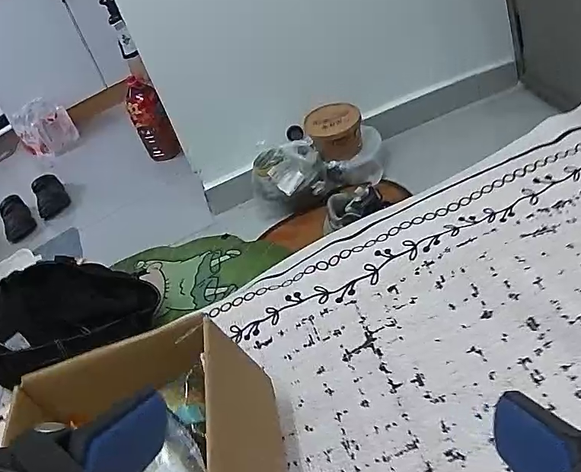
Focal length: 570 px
(1) How far back from the spot at pixel (544, 260) is the spot at pixel (52, 37) along the optical axis in m? Roughly is fine. Return JSON.
Solution: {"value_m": 1.8}
(2) distance from camera to the spot at pixel (320, 109) in m? Roughly is fine. Return JSON.
Solution: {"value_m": 1.3}
(3) how far away is the spot at pixel (179, 23) from the camera in this shot
Report lengths in m. Roughly is fine. Return JSON.
Solution: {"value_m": 1.2}
